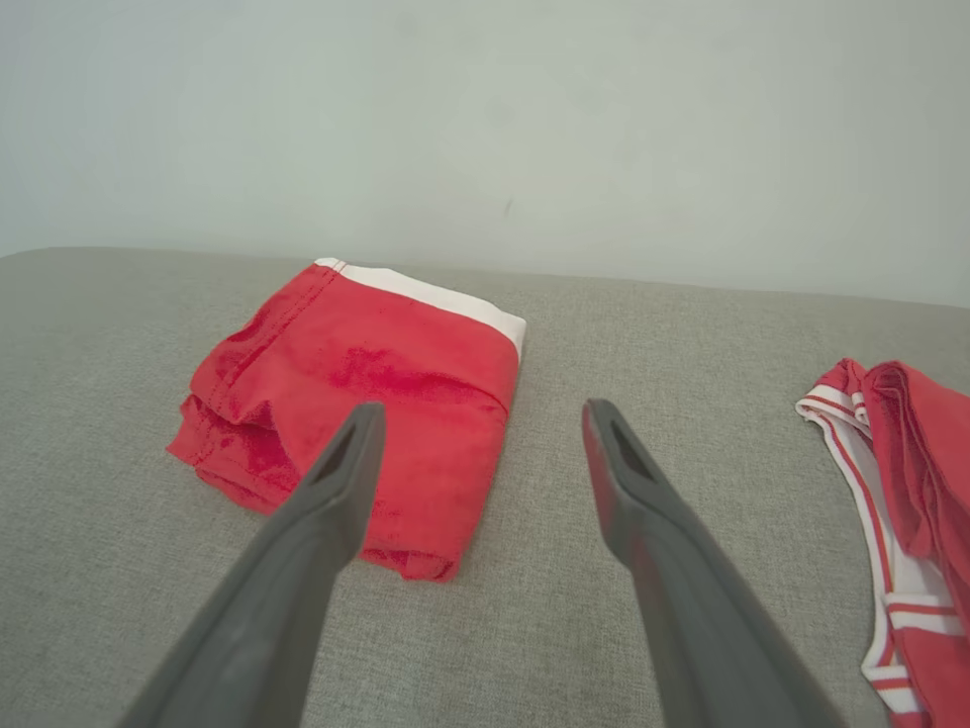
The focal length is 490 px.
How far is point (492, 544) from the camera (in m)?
0.23
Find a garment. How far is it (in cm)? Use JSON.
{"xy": [360, 365], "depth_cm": 26.6}
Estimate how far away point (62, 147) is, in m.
0.59
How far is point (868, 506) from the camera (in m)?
0.24
